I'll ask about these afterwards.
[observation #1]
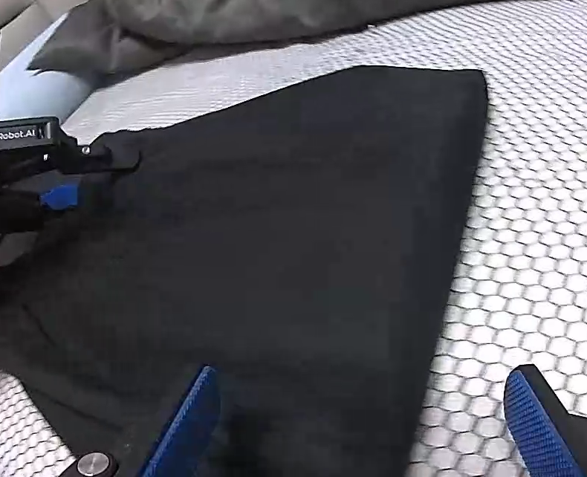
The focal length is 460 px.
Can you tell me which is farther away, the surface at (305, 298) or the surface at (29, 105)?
surface at (29, 105)

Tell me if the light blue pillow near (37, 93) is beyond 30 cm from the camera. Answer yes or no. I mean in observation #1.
Yes

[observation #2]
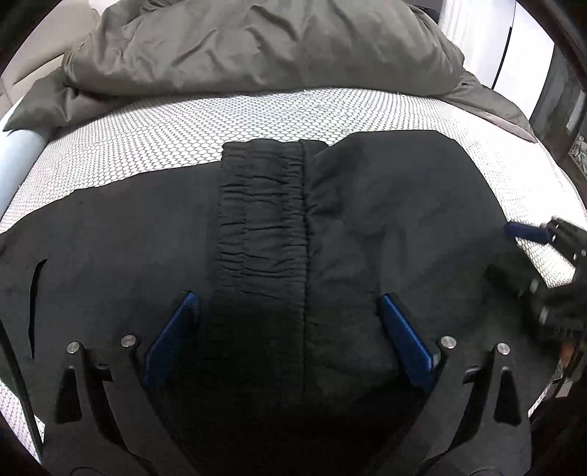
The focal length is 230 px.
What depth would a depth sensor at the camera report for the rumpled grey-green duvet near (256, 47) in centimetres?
29.4

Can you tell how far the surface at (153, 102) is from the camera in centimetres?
33.2

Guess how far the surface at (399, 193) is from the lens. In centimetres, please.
14.6

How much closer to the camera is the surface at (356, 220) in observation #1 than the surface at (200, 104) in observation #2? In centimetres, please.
11.6

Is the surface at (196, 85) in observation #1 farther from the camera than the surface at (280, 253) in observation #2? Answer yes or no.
Yes

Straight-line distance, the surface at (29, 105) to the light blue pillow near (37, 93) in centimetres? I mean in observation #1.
3.2

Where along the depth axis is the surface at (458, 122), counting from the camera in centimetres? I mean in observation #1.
23.2

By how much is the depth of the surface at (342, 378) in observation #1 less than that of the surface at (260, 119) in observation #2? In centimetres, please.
13.7

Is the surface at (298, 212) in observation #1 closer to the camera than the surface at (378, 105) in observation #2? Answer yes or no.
Yes

